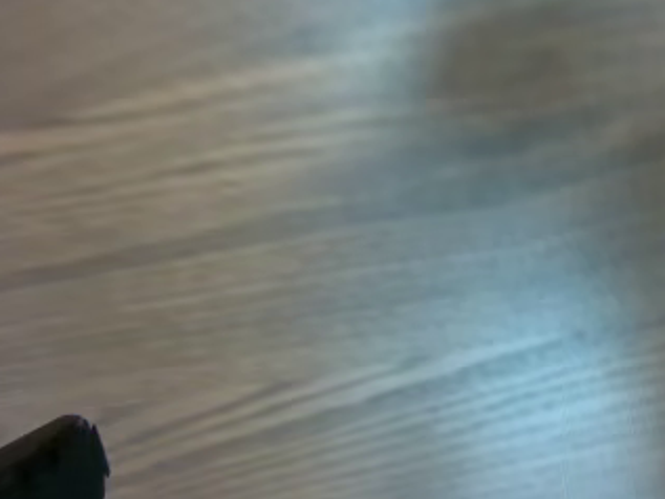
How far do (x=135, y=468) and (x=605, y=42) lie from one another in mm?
348

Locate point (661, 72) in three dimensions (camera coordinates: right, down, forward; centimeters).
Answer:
(14.0, -7.5, 27.1)

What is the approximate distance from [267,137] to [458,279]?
114 mm

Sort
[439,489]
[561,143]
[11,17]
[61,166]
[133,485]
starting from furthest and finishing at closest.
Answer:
[133,485] > [439,489] > [61,166] > [11,17] > [561,143]

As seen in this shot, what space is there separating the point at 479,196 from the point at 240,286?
13.1 centimetres

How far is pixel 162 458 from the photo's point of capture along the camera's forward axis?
0.415 meters

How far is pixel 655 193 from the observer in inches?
11.47

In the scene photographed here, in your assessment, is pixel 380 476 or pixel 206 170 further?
pixel 380 476

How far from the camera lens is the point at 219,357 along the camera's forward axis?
14.90 inches

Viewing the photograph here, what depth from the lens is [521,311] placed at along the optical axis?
0.329 metres

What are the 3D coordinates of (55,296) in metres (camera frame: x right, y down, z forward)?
(-0.145, 0.024, 0.386)

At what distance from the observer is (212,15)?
1.005 ft

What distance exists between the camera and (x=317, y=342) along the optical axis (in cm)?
36.1

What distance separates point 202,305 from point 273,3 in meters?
0.159

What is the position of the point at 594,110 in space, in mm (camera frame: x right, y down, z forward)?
(115, -61, 283)

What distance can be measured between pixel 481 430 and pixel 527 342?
0.193 ft

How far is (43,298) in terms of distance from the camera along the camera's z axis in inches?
15.27

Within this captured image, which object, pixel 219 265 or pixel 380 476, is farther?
pixel 380 476

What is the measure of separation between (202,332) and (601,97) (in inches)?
9.19

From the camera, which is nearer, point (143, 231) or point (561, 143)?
point (561, 143)

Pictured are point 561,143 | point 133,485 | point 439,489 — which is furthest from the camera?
point 133,485

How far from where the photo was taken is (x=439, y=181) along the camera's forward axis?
31.2 cm

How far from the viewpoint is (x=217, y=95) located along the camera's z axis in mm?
320
